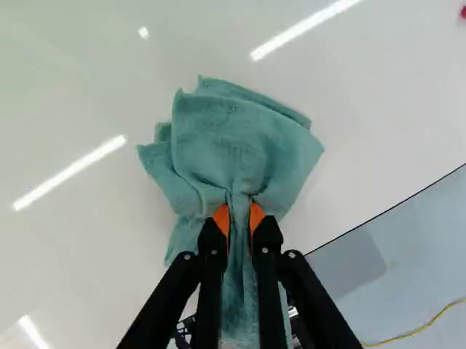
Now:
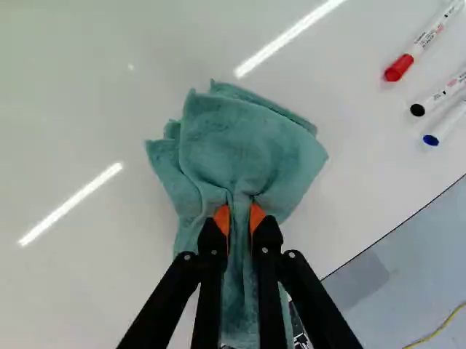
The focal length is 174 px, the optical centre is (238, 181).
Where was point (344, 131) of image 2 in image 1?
[420, 60]
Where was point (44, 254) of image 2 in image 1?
[76, 161]
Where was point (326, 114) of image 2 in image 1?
[405, 38]
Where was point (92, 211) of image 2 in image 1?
[139, 116]
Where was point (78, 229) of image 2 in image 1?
[120, 135]
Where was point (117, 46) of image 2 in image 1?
out of view
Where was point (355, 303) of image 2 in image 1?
[350, 290]
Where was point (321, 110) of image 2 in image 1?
[400, 33]
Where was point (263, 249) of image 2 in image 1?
on the gripper
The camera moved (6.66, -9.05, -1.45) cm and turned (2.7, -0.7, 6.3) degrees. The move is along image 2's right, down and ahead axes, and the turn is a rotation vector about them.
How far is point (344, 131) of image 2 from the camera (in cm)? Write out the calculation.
Same point in image 1: (420, 60)
Lens distortion: too large to triangulate
Depth by eye: about 20.4 cm
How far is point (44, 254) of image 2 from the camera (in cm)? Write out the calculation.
Same point in image 1: (76, 161)
Lens distortion: too large to triangulate
Depth by eye: about 22.4 cm
